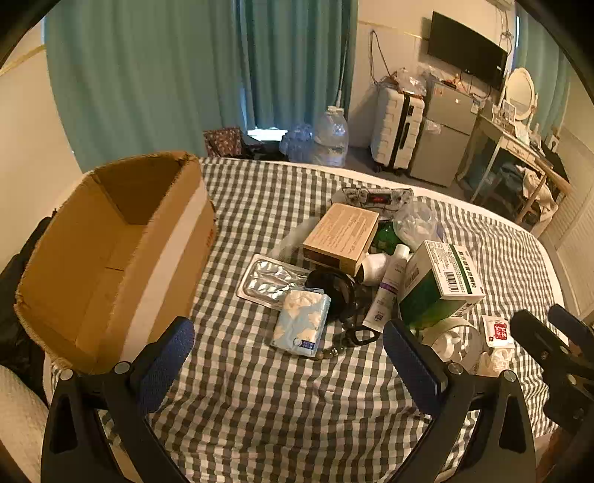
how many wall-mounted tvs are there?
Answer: just one
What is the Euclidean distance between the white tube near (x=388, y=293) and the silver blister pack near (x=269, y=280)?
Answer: 15.1 cm
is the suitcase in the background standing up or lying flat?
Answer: standing upright
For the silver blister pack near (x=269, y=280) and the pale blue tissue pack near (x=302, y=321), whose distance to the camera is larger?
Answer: The silver blister pack
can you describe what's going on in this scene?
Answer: a table with a black and white checked cloth has a cardboard box on the left and a jumbled pile of small items to the right of it, including packets, boxes and a white tube or bottle. dark gripper parts show along the bottom and right edges. behind the table there are teal curtains, a suitcase, a small fridge, a wall-mounted tv and a little desk with a mirror.
